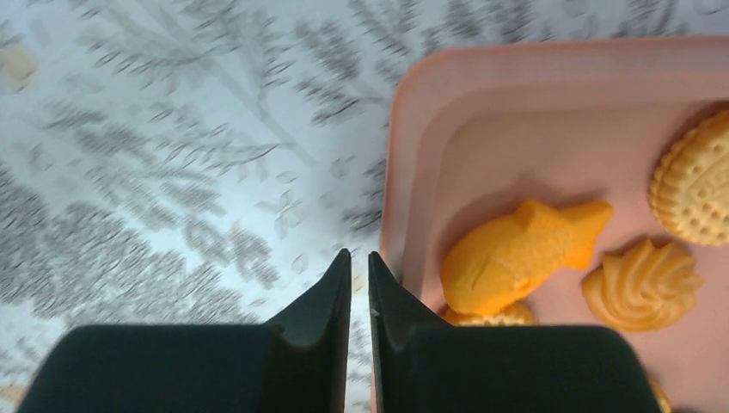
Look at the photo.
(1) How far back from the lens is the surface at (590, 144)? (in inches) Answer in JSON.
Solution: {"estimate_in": 5.1}
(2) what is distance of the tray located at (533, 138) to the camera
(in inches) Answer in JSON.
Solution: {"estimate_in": 5.0}
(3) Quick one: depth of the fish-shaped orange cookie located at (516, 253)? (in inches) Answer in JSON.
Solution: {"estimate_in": 5.2}
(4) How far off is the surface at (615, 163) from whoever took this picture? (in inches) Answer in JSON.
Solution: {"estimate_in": 5.2}
